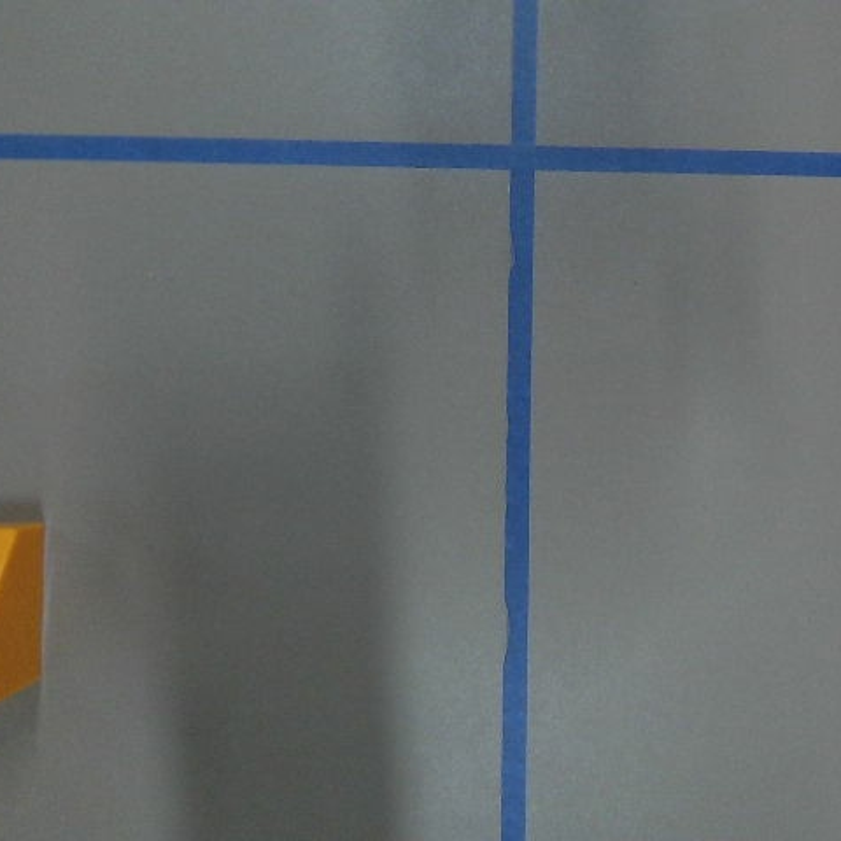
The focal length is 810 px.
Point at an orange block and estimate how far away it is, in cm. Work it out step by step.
Position in the image: (2, 615)
Edges: (10, 505), (10, 698)
Span in the image = 698 - 505 = 193 px
Physical span ≈ 7.4 cm
Depth = focal length · physical span / span in the image = 810 · 7.4 / 193 = 31.1 cm
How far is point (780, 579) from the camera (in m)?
0.336
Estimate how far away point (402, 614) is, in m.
0.329
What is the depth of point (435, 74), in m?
0.327
